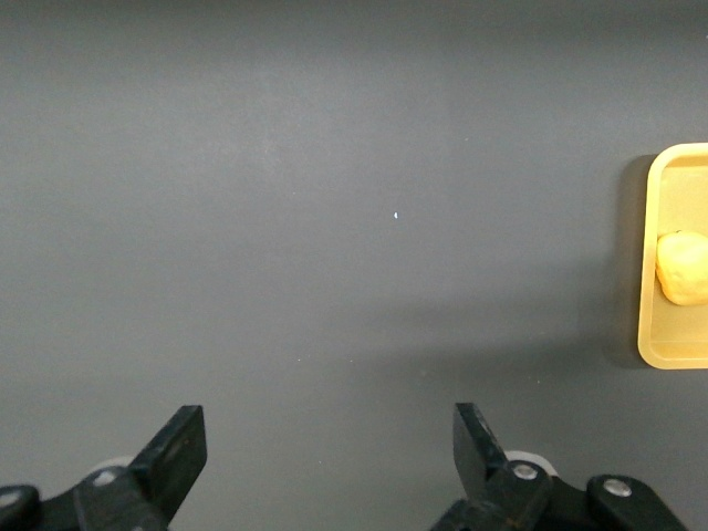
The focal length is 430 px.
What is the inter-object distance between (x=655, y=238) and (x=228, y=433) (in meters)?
0.583

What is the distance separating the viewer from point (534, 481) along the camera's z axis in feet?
0.333

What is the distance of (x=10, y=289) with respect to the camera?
549 mm

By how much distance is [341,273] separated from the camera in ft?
1.754

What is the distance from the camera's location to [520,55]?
1.611 feet

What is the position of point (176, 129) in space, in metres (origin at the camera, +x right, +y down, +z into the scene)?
(-0.218, -0.169, 0.514)

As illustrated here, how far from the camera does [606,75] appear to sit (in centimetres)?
49.1

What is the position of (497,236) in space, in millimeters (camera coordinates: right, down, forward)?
(171, -42, 523)

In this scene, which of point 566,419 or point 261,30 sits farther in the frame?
point 566,419

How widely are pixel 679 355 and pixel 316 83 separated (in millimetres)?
547

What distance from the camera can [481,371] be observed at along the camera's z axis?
0.549 metres

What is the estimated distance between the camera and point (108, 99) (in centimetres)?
51.0

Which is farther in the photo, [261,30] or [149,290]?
[149,290]

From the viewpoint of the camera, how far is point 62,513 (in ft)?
0.329

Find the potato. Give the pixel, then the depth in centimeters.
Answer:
(684, 269), 47.6 centimeters

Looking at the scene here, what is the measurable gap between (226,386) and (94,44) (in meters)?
0.445

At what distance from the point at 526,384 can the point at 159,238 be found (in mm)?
501

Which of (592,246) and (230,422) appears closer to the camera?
(592,246)
